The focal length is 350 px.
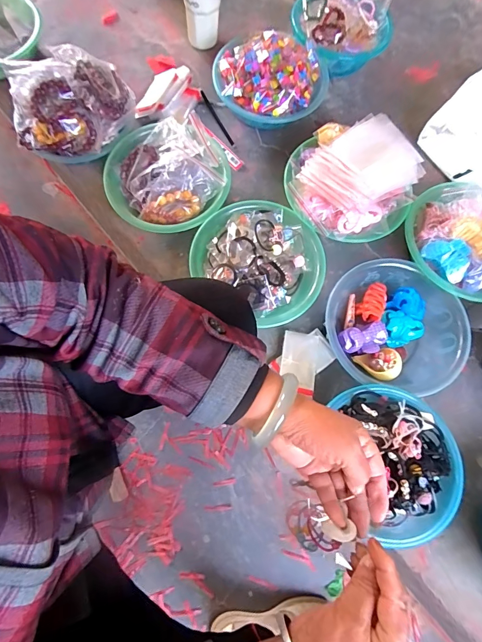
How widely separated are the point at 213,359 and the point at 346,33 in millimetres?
833

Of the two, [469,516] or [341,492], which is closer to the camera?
[341,492]

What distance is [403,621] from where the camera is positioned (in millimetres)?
274

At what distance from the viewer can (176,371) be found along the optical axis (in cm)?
31.1

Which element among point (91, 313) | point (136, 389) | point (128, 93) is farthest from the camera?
point (128, 93)

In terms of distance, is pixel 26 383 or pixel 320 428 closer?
pixel 26 383

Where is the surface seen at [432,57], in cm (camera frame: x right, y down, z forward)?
(46.4, -64.7, 90.1)

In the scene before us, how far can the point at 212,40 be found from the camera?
845 mm

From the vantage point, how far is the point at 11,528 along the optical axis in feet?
0.68

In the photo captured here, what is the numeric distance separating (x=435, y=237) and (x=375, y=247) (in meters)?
0.11

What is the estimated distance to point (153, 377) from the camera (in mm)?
312

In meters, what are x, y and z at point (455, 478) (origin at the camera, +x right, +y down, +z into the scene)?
(0.314, 0.233, 0.551)

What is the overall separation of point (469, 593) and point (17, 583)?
686 millimetres

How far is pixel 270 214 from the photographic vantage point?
2.166ft

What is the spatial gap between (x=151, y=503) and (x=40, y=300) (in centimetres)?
62.9

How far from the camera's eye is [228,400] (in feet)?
1.02

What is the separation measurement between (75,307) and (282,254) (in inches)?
17.78

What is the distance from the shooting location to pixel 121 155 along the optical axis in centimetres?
68.2

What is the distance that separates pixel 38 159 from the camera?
0.96 m

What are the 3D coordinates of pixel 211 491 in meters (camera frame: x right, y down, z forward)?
(-0.067, 0.364, 0.754)

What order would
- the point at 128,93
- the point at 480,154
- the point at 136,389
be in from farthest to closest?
the point at 480,154, the point at 128,93, the point at 136,389

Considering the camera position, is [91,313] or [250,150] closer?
[91,313]

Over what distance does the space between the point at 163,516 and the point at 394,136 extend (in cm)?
87.1
